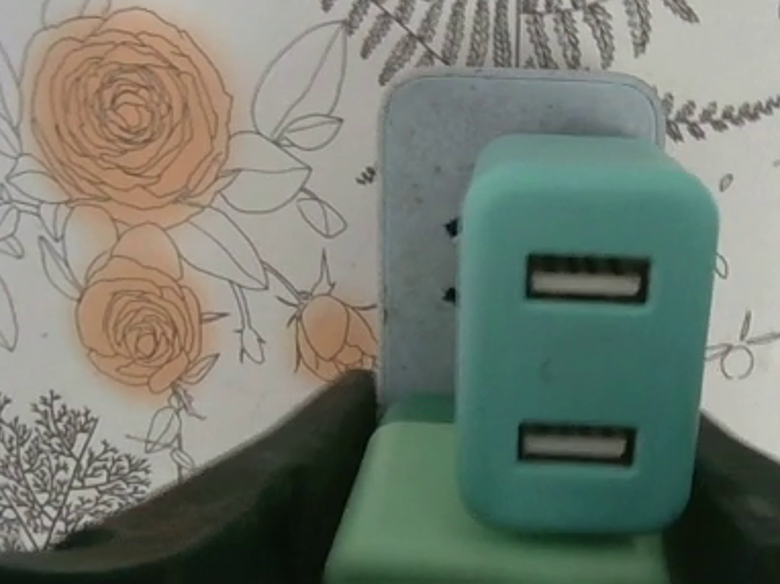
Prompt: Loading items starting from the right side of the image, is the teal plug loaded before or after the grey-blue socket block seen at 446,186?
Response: before

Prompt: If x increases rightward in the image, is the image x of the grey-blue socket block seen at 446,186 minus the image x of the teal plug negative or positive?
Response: negative

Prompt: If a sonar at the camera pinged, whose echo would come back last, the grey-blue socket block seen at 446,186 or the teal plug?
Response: the grey-blue socket block

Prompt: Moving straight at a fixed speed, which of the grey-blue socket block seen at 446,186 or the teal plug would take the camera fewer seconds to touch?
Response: the teal plug

